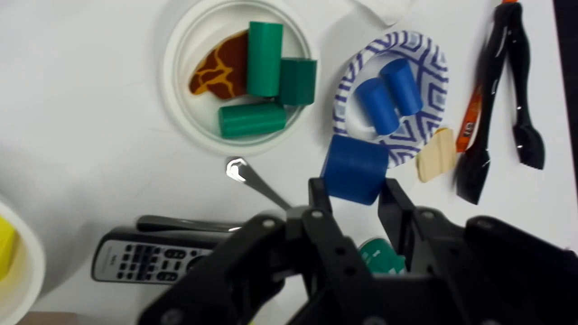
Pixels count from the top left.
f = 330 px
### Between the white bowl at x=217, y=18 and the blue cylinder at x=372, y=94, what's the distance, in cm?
Around 17 cm.

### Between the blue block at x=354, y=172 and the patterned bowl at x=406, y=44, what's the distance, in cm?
Around 22 cm.

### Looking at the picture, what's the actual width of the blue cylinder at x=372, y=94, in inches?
Around 1 in.

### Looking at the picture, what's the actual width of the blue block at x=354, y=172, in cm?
Around 3 cm.

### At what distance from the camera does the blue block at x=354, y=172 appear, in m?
Around 0.17 m.

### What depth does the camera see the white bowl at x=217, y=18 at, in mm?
Around 279 mm.

